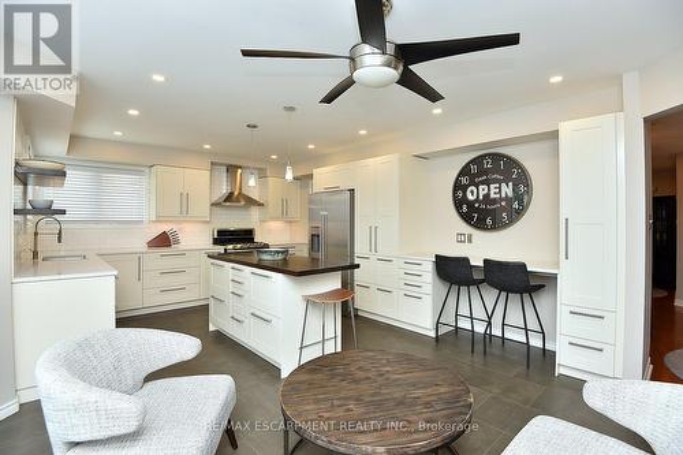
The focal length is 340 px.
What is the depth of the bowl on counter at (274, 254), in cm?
339.0
